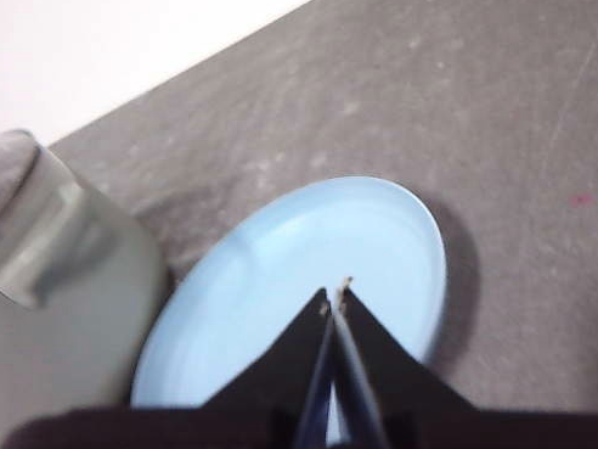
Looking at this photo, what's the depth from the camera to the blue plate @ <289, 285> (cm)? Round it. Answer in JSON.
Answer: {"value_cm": 35}
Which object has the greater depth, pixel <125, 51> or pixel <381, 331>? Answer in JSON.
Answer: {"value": "pixel <125, 51>"}
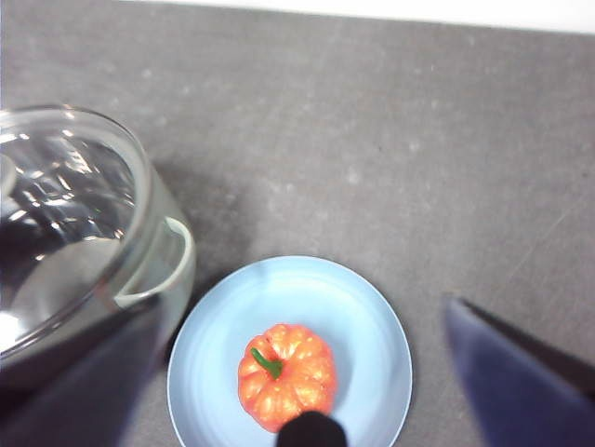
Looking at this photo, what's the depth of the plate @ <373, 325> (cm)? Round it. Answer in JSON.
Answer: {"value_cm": 38}
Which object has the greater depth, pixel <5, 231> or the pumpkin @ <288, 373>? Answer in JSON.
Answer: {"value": "pixel <5, 231>"}
